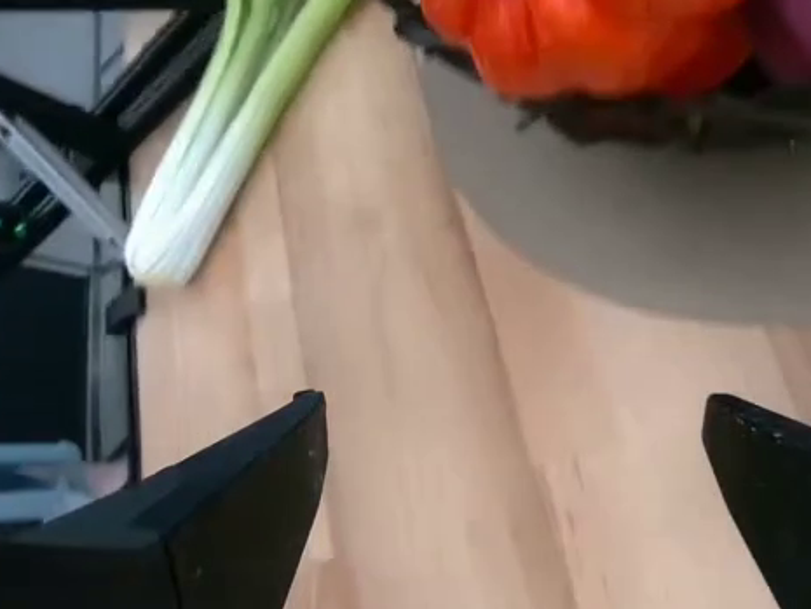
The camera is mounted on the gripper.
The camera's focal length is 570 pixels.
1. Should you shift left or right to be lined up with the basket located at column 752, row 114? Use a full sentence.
With the gripper as reference, the basket located at column 752, row 114 sits to the right.
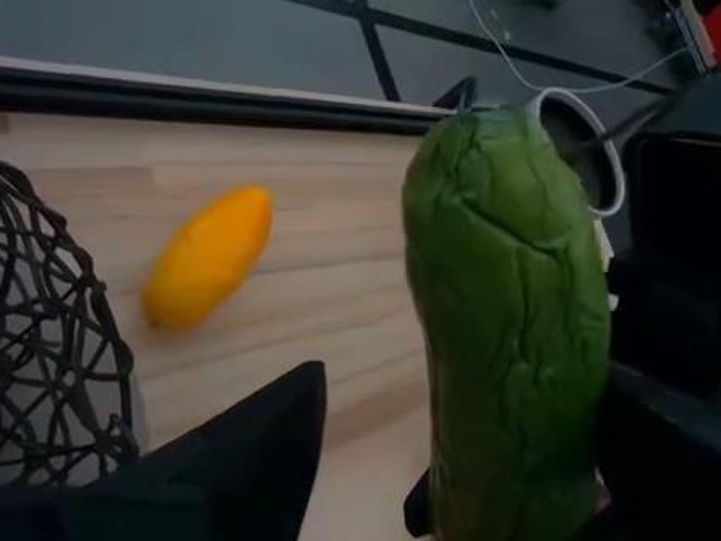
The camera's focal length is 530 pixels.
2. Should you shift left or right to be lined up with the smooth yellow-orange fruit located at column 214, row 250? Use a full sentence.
With the gripper as reference, the smooth yellow-orange fruit located at column 214, row 250 sits to the left.
